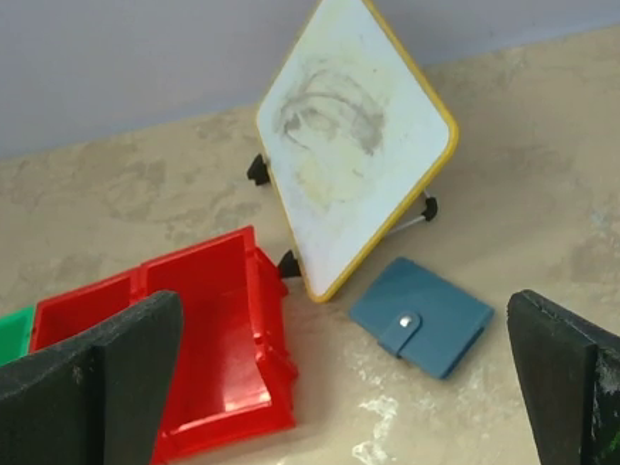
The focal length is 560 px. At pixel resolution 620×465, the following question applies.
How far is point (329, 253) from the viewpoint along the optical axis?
1.670 ft

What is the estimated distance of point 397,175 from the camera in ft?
1.47

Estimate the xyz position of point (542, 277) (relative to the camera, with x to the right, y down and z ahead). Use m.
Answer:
(0.200, 0.038, 0.465)

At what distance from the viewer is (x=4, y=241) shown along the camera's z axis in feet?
2.63

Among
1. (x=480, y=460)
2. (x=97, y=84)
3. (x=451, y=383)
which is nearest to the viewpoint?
(x=480, y=460)

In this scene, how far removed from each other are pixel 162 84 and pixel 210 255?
0.34 meters

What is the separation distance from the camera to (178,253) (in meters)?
0.54

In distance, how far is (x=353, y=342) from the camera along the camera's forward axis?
502 millimetres

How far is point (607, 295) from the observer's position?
0.43 meters

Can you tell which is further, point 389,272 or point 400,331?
point 389,272

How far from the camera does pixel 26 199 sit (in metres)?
0.84

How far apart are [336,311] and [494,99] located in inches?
11.48

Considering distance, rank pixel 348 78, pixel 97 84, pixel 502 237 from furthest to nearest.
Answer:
pixel 97 84
pixel 348 78
pixel 502 237

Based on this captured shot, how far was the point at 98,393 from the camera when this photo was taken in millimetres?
102

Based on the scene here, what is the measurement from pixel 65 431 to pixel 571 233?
0.47 metres

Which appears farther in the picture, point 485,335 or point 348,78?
point 348,78

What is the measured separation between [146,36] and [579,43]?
51.1cm

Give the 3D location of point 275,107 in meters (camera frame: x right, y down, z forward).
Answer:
(-0.038, -0.144, 0.650)

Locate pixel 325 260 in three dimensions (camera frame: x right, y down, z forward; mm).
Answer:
(15, 26, 512)

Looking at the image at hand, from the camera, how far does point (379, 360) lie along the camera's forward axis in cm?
48.2

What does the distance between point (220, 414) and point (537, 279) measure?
290 mm

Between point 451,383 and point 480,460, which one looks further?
point 451,383

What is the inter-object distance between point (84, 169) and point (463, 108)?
541 millimetres
